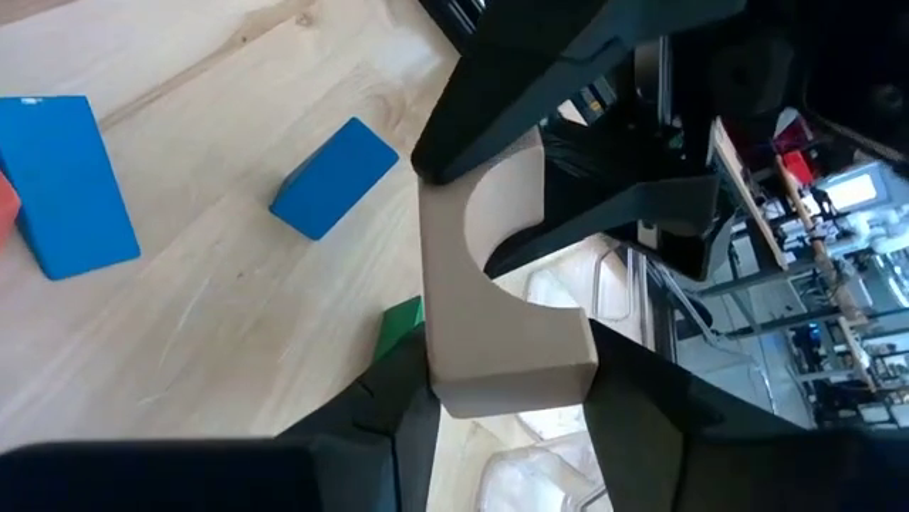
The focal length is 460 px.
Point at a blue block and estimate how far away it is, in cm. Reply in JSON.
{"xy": [74, 219], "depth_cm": 15.9}
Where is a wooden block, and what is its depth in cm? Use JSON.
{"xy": [513, 350], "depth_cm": 8.1}
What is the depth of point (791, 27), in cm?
12.0
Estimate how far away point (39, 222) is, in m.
0.15
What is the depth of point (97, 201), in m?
0.16
